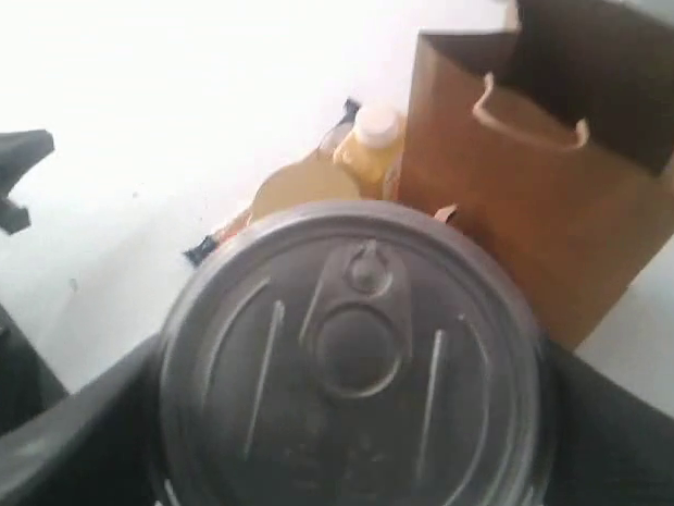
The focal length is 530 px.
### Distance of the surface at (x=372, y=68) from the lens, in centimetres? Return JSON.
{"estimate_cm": 74.7}

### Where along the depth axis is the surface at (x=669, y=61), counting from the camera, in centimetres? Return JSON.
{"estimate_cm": 38.6}

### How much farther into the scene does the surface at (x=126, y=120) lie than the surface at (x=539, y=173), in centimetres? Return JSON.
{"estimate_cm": 36.9}

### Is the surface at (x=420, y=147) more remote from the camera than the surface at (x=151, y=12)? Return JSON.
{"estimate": false}

